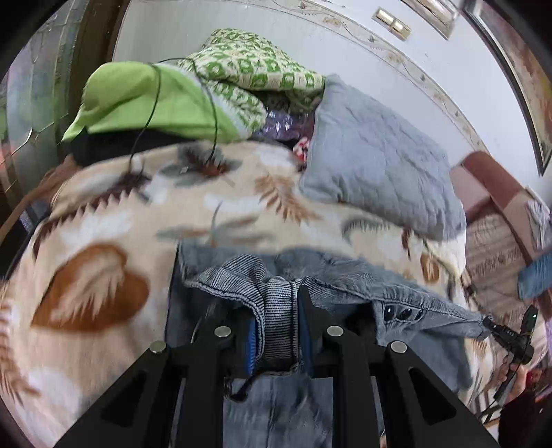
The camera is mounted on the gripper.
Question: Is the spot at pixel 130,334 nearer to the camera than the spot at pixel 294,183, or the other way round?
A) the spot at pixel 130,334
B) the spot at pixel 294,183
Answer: A)

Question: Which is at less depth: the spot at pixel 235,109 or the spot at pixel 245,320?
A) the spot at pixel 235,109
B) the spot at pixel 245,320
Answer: B)

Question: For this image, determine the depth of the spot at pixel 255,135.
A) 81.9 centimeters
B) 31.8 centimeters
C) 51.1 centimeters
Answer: C)

